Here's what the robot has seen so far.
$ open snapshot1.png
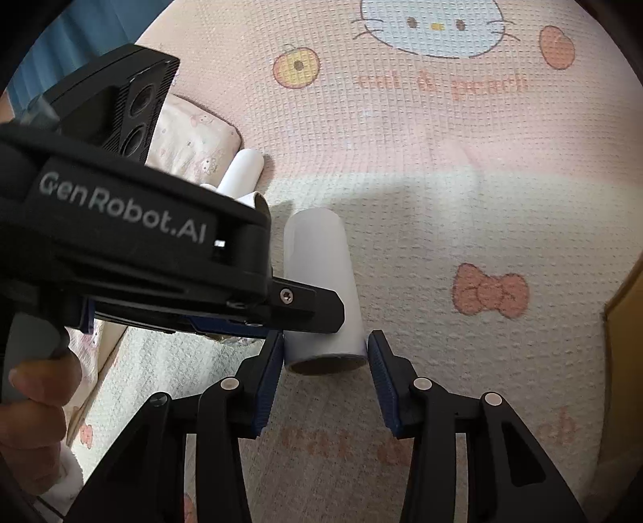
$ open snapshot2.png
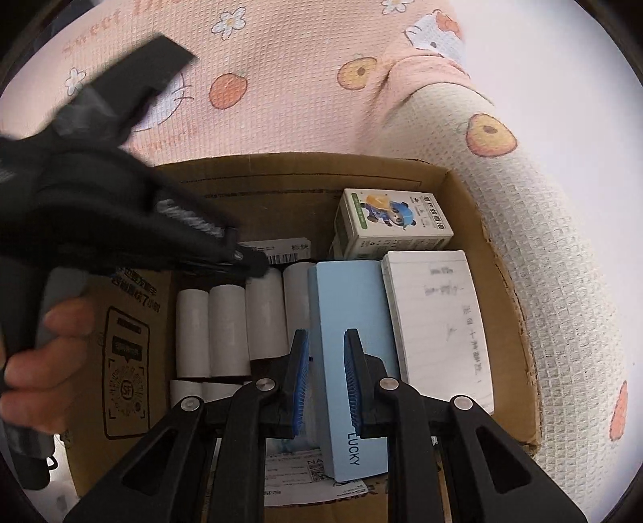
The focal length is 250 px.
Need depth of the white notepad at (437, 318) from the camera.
About 15.4 centimeters.
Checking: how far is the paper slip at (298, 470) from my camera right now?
About 14.2 centimeters.
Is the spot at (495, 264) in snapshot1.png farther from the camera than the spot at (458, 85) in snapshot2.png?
No.
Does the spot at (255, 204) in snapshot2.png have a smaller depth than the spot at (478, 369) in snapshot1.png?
No.
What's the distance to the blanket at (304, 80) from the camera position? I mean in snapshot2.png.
About 30.9 centimeters.
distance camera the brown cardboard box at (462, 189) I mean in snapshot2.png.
About 17.8 centimeters.
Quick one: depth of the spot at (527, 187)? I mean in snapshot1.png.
About 14.4 centimeters.
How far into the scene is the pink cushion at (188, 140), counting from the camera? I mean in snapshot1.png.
About 29.6 centimeters.
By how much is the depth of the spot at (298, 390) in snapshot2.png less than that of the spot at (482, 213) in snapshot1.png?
6.5 centimeters.
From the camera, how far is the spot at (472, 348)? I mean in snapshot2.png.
About 14.8 centimeters.
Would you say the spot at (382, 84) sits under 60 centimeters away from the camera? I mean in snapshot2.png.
Yes.
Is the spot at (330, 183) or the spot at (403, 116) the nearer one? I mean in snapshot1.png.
The spot at (330, 183).
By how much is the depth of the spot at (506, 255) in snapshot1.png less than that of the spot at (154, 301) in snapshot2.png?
7.7 centimeters.
